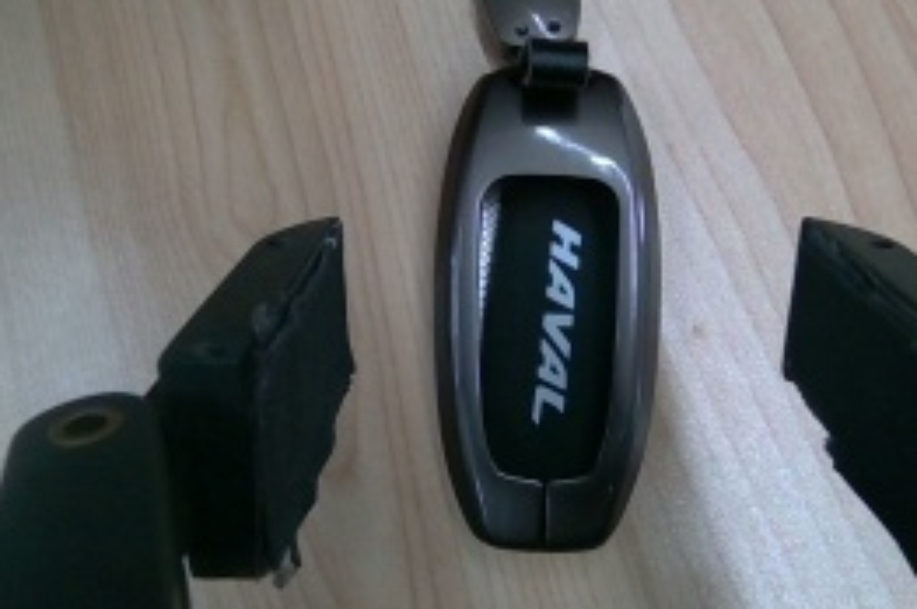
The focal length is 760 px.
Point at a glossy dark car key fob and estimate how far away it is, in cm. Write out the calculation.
Location: (547, 222)
Endpoints: (442, 215), (656, 215)
Size in pixels = 656 - 442 = 214 px
Real size ≈ 3.9 cm
Distance from the camera = focal length × real size / size in pixels = 760 × 3.9 / 214 = 13.9 cm
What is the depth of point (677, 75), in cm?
16.3
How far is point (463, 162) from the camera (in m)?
0.140
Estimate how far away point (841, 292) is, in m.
0.081
